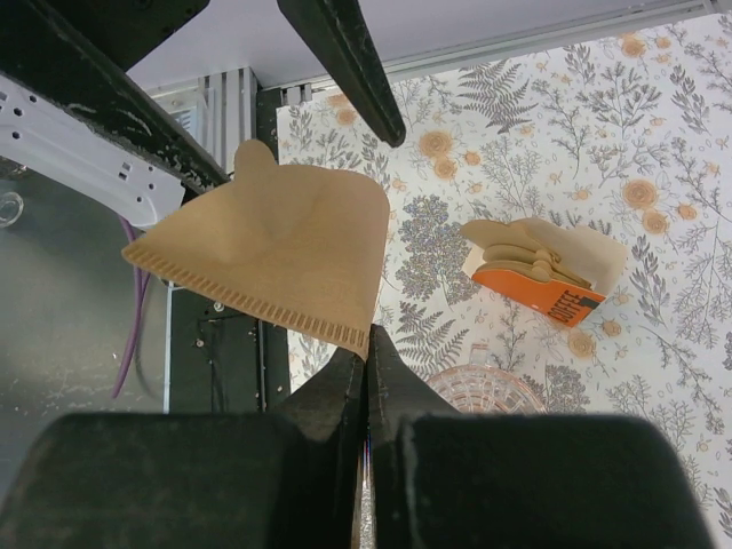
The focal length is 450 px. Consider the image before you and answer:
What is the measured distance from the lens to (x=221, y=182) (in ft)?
0.417

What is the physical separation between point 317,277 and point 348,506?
0.243 ft

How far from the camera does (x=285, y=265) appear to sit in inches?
4.91

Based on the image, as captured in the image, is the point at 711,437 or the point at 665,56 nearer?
the point at 711,437

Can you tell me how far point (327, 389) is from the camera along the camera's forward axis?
90mm

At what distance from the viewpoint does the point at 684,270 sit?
1.685 feet

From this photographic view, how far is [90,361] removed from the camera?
0.608m

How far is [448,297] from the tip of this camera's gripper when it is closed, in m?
0.415

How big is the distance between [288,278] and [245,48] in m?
0.692

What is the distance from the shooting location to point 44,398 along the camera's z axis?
60.5cm

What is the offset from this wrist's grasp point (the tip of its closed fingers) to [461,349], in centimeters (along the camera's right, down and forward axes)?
(11.0, 6.4, 38.3)

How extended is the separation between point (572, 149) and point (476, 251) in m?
0.189

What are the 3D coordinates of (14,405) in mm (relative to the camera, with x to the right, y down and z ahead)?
(-491, 174, 610)

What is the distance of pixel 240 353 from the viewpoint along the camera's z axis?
576mm

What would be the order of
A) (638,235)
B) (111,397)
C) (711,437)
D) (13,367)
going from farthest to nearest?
(13,367), (111,397), (638,235), (711,437)

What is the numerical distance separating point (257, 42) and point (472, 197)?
0.407 meters

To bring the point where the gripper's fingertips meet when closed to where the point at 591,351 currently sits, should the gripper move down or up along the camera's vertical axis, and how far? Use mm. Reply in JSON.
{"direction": "down", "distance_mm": 63}

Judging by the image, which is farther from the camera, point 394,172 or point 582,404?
point 394,172

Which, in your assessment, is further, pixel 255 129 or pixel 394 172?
pixel 255 129

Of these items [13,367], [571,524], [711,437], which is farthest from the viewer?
[13,367]

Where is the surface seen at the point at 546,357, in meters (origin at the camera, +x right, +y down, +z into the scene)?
(0.202, 0.090, 0.513)

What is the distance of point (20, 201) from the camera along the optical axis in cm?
71.5

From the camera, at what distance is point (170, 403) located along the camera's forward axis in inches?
22.44

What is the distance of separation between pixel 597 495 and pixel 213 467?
0.026 metres

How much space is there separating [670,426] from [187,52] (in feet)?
2.679

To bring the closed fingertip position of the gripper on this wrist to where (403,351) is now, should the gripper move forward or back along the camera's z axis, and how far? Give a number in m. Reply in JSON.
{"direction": "forward", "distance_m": 0.394}

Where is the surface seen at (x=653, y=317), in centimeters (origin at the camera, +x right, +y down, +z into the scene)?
(32.2, 4.3, 50.5)
